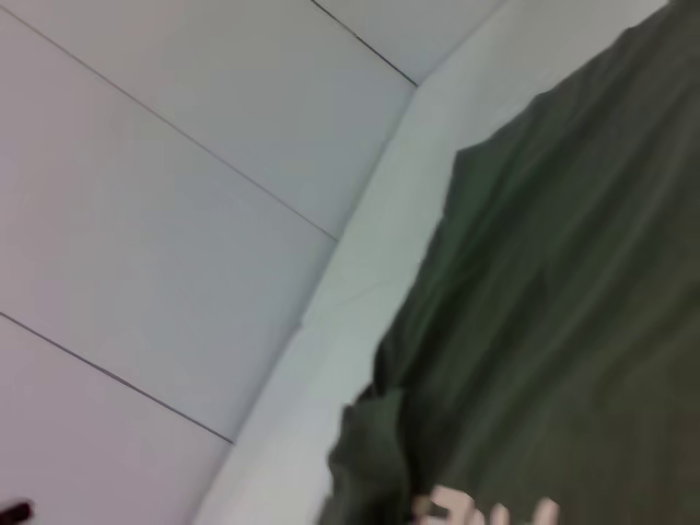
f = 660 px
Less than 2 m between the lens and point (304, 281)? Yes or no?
Yes
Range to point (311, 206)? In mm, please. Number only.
1181
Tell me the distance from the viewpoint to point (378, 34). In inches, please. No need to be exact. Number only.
50
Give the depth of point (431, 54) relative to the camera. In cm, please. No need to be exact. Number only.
126
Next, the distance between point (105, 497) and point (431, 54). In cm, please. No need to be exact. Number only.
94
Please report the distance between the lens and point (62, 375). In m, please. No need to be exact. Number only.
0.95
